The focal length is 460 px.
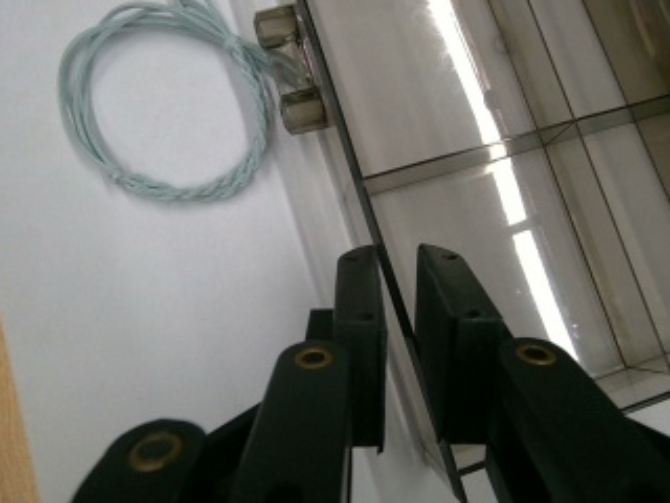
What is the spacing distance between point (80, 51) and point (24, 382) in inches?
3.68

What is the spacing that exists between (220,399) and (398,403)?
4.8 cm

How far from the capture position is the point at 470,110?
0.470ft

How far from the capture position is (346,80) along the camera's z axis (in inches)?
5.55

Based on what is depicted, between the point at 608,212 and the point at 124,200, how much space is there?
147mm

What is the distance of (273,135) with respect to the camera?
0.136 m

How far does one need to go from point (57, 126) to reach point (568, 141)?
0.155 m

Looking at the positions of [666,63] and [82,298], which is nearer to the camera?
[82,298]

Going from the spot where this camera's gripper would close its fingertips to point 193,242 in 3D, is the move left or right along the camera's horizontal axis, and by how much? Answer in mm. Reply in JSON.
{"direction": "left", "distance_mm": 54}

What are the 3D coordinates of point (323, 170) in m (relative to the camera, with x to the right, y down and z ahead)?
(-0.003, -0.024, 0.136)

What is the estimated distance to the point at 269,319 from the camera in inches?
5.05

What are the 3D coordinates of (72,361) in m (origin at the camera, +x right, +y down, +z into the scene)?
(-0.069, 0.029, 0.123)

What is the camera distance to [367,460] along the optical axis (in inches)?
4.42

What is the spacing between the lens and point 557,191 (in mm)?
142

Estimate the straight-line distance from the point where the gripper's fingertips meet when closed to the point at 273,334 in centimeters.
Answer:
3.9

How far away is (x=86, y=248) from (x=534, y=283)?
0.425ft

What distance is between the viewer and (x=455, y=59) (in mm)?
146

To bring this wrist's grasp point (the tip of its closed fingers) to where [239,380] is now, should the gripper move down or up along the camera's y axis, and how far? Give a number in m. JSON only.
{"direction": "down", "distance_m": 0.029}

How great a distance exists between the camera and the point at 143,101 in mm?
135

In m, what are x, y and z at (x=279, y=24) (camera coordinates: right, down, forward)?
(-0.013, -0.054, 0.108)

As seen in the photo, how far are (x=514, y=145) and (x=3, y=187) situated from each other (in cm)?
14.9

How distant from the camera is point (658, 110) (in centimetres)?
14.5

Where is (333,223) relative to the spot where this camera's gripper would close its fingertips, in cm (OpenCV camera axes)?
(-1.5, -1.5, 2.2)

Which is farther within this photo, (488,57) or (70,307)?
(488,57)

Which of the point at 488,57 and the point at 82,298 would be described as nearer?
the point at 82,298
